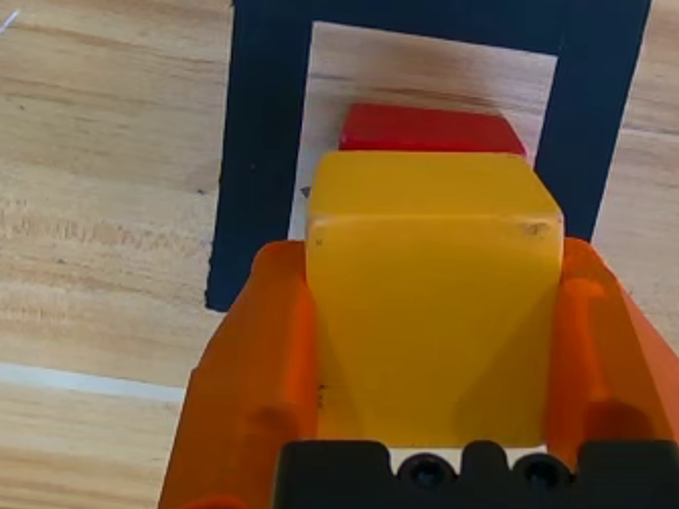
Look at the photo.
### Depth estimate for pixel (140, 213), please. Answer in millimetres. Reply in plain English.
In camera coordinates, pixel (140, 213) has a depth of 219 millimetres.

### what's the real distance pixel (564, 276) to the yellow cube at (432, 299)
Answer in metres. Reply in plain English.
The segment joining pixel (564, 276) and the yellow cube at (432, 299) has a length of 0.022 metres.

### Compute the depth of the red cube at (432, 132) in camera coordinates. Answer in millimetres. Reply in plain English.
The camera is separated from the red cube at (432, 132) by 185 millimetres.

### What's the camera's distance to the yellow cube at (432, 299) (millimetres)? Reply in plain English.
The camera is separated from the yellow cube at (432, 299) by 130 millimetres.

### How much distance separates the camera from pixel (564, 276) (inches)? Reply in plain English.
Pixel (564, 276) is at a depth of 5.1 inches.

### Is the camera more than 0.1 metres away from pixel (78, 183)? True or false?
True

